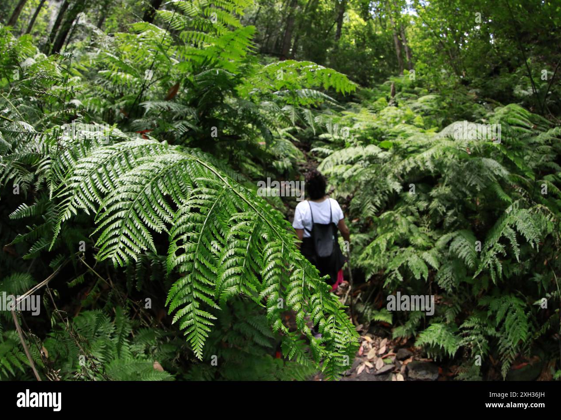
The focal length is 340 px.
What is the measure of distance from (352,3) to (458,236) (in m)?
9.34

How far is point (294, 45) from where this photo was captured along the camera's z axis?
426 inches

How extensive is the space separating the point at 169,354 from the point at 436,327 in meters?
2.90

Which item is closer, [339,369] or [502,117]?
[339,369]

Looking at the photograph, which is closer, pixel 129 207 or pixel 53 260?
pixel 129 207

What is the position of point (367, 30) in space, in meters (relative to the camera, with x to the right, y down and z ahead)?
(2.99, -6.18, 11.78)

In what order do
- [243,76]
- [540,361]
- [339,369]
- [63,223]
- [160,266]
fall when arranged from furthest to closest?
[540,361], [243,76], [160,266], [63,223], [339,369]

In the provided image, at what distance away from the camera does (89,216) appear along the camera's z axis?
1901 mm

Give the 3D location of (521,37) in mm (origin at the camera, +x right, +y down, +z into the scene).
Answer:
(4537, -3258, 6462)

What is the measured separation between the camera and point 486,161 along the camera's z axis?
413 centimetres

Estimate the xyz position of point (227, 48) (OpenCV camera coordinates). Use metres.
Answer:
(-0.41, -1.25, 2.65)

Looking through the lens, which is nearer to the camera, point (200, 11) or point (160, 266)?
point (160, 266)

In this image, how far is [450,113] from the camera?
244 inches

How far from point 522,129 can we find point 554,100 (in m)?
1.87

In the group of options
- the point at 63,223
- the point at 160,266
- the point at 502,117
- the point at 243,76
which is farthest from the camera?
the point at 502,117

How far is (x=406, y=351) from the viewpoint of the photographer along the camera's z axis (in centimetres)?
399

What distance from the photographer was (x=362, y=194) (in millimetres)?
5159

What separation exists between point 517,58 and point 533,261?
467 cm

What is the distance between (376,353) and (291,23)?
1022 centimetres

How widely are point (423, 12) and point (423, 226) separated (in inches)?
194

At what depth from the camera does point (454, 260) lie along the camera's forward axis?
393 cm

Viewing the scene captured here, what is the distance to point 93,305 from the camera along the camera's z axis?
2.08m

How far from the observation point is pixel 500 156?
178 inches
